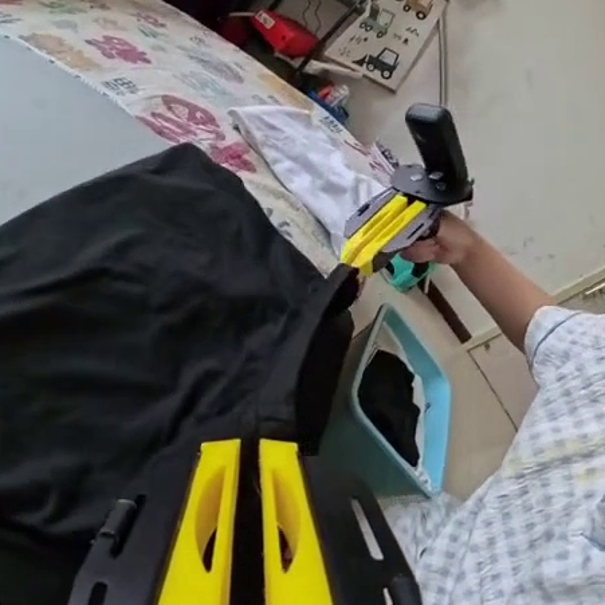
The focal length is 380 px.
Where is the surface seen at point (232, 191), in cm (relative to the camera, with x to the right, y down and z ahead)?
(-11.1, -19.2, 64.1)

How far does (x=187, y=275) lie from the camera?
45.0 centimetres

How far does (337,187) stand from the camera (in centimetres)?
93.3

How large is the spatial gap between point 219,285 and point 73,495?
1.012ft

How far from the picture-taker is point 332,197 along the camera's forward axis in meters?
0.911

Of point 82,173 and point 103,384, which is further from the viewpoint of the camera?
point 82,173

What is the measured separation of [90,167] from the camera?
452 mm

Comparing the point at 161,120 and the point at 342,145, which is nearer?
the point at 161,120

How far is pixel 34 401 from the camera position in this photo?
249 millimetres

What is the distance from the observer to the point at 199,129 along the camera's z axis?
754 mm

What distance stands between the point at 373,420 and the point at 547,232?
8.120ft

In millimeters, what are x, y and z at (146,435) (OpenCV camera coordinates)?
(-139, 112, 301)

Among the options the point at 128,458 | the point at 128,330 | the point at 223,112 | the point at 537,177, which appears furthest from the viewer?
the point at 537,177

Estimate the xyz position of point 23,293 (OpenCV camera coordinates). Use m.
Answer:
(-0.254, -0.028, 0.297)

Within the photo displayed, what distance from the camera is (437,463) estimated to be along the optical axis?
113.1cm

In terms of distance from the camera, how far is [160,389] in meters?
0.339

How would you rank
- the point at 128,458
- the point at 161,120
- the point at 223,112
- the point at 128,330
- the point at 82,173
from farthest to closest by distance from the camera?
the point at 223,112 > the point at 161,120 > the point at 82,173 > the point at 128,330 > the point at 128,458

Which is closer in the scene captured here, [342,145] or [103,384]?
[103,384]

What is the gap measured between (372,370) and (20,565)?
1157mm

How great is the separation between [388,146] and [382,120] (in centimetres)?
19.6

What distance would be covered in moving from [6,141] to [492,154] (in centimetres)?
294.2

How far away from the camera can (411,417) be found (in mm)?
1219

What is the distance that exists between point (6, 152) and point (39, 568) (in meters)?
0.469
